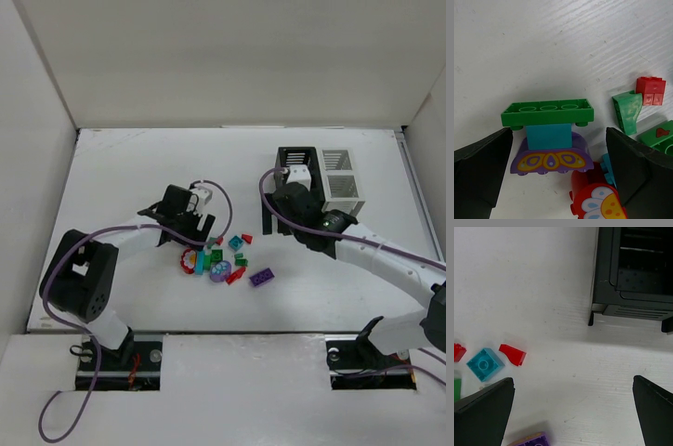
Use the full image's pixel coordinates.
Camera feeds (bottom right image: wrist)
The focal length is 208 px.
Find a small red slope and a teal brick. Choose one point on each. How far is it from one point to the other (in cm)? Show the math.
Small red slope: pixel (512, 354), depth ≈ 26.9 cm
Teal brick: pixel (485, 364), depth ≈ 26.9 cm
Difference across the image ≈ 3.8 cm
Depth difference = 26.9 - 26.9 = 0.0 cm
Distance = √(difference across the image² + depth difference²) = √(3.8² + 0.0²) = 3.8 cm
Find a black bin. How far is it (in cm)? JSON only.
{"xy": [663, 274], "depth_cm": 25.8}
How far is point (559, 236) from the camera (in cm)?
28.1
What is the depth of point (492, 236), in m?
0.282
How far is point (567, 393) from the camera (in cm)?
28.2
